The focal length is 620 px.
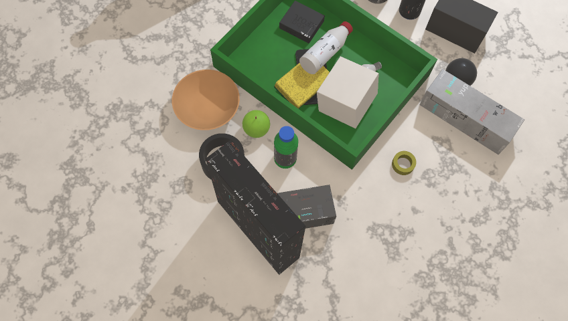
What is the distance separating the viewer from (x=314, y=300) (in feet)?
4.056

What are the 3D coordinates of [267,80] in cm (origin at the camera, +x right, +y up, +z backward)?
(-3.8, 18.3, -140.8)

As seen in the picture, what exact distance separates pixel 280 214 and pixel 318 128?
31.3 centimetres

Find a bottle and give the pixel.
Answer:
[325,48]

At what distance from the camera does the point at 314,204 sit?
1245 millimetres

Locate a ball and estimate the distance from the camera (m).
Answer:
(463, 70), 1.352 m

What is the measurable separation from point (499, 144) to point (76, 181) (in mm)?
910

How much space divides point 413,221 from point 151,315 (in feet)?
1.873

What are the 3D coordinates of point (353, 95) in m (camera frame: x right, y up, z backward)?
(0.145, 0.136, -1.285)

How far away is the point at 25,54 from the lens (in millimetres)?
1425

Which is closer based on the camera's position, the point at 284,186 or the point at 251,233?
the point at 251,233

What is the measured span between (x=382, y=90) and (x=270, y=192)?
48.7cm

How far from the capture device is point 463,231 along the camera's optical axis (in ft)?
4.239

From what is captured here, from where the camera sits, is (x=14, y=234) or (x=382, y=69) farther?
(x=382, y=69)

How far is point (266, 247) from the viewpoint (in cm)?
114.1

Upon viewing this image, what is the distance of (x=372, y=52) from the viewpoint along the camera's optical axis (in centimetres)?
143.9

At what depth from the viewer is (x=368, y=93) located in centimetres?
130.1

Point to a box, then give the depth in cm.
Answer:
[471,112], 131.2 cm

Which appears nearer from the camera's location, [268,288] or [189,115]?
[268,288]

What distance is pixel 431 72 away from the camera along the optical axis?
4.620ft
